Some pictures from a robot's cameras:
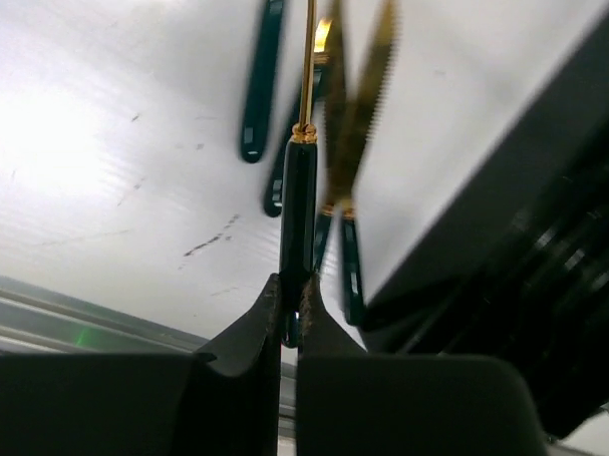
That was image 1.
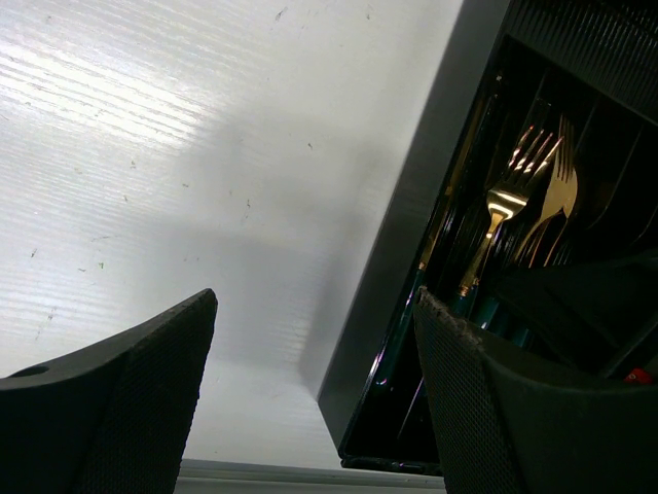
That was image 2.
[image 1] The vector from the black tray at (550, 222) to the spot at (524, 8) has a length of 5.4 in.
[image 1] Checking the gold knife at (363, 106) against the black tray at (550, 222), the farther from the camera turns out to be the black tray.
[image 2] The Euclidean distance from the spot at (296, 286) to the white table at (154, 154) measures 4.3 in.
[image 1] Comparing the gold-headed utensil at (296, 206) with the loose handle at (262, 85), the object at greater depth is the loose handle.
